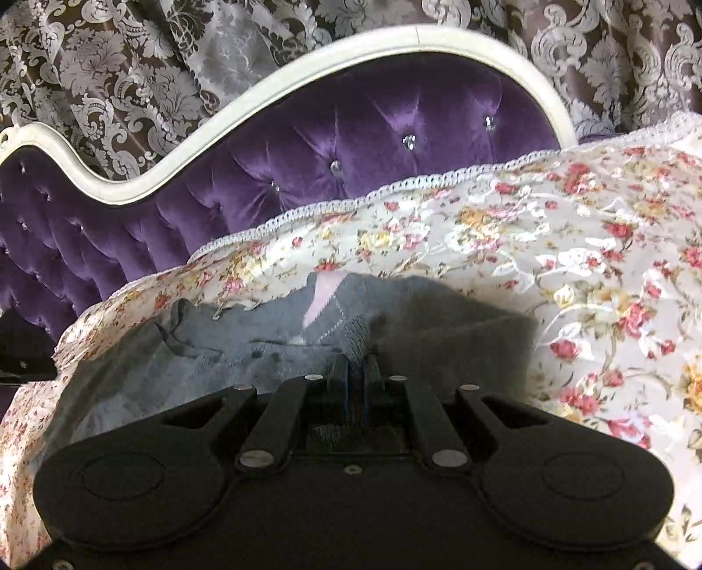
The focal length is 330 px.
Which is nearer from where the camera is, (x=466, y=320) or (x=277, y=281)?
(x=466, y=320)

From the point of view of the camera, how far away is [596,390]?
112 millimetres

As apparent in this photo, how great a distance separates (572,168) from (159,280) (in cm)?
55.2

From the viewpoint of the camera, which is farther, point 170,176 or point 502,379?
point 170,176

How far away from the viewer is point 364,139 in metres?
0.35

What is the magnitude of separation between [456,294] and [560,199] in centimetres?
14.7

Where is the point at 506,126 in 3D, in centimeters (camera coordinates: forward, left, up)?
(31.7, -17.5, 18.7)

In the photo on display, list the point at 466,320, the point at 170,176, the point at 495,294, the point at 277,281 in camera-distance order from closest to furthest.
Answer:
the point at 466,320 < the point at 495,294 < the point at 277,281 < the point at 170,176

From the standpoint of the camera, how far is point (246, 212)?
41.1cm

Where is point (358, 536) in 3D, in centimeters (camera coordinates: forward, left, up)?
(3.8, -0.1, -3.7)

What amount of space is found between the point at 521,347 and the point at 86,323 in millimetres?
608

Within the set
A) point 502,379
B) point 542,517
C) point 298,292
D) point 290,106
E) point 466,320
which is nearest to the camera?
point 542,517

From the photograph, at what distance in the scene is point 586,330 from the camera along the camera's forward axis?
0.14m

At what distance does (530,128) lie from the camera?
315 millimetres

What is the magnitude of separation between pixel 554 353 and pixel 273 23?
1.327 feet

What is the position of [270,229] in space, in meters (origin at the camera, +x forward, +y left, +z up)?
(0.403, 0.107, 0.074)

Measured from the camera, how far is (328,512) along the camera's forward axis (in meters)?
0.04

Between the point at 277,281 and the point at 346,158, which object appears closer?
the point at 277,281

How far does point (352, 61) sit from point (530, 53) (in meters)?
0.22

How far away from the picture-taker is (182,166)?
421mm

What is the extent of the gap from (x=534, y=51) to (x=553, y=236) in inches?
11.15

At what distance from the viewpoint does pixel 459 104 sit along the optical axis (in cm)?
31.2

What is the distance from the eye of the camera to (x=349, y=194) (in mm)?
379
